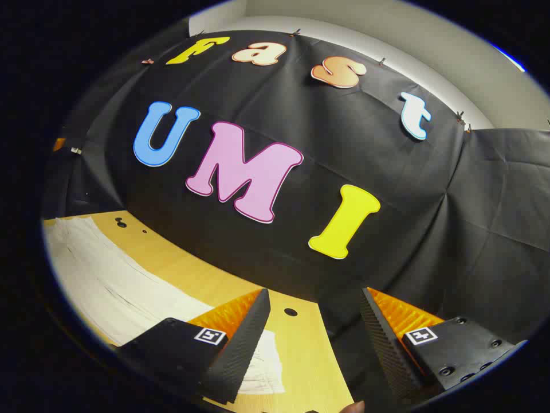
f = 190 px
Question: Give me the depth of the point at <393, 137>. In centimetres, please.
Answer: Looks like 65.4 centimetres.

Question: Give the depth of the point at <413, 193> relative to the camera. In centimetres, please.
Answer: The point at <413, 193> sits about 67.6 centimetres away.

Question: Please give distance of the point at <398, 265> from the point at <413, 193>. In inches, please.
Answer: Roughly 16.8 inches.

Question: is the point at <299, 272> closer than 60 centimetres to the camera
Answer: Nope.

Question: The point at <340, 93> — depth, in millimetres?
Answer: Depth: 648 millimetres.

